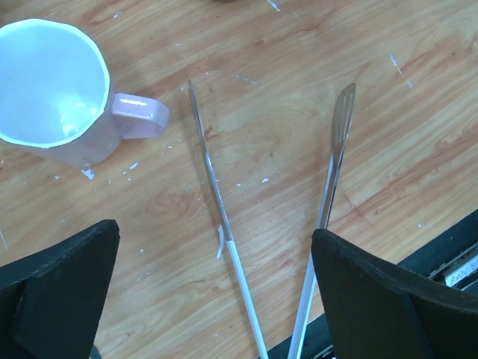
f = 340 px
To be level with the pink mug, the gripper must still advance 15.5 centimeters.
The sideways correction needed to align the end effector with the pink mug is 14.5 centimeters left.
